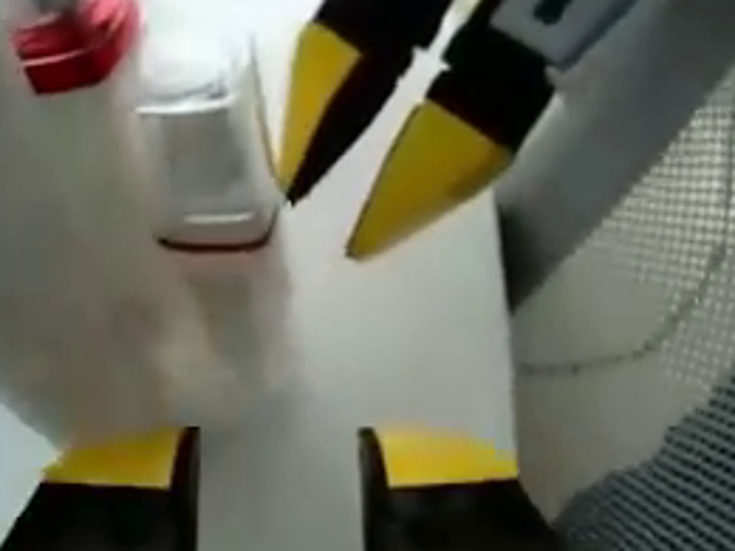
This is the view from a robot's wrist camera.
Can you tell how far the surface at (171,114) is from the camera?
10.2 centimetres
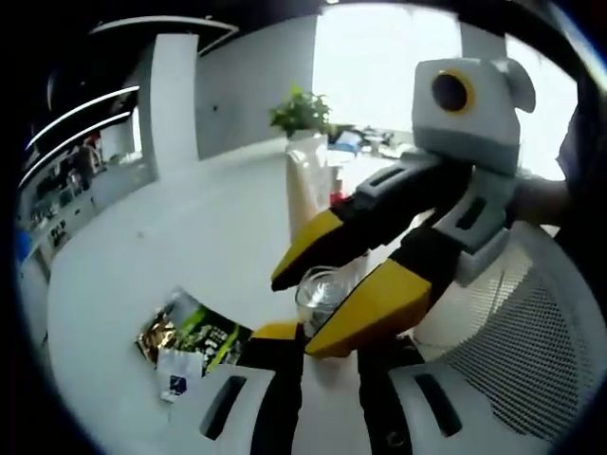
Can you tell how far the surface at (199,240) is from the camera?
33.5 centimetres
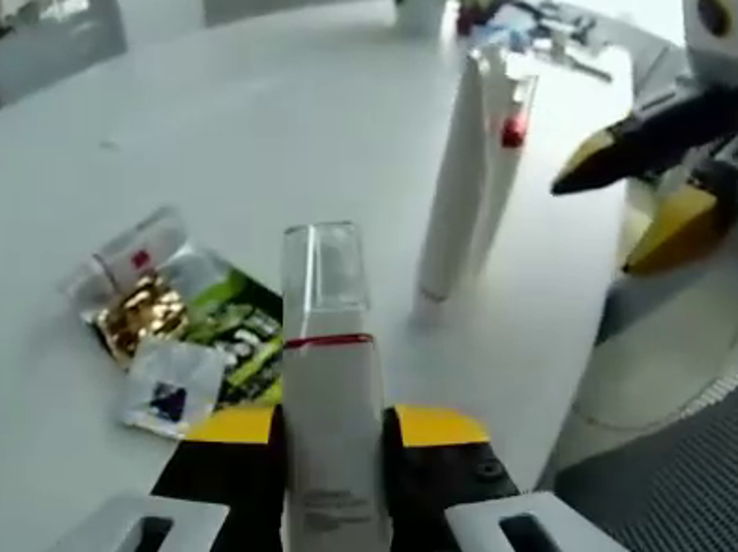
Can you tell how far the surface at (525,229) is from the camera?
35.6 centimetres
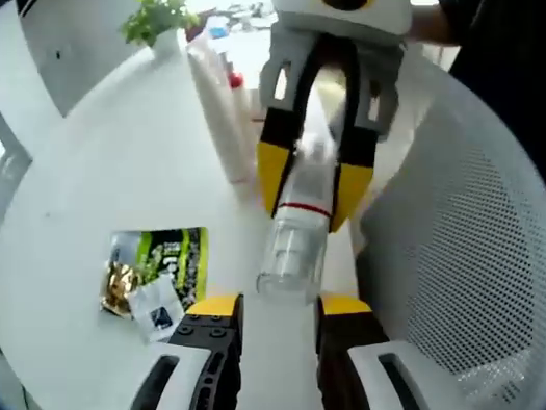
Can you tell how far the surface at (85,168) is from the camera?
35.6 centimetres
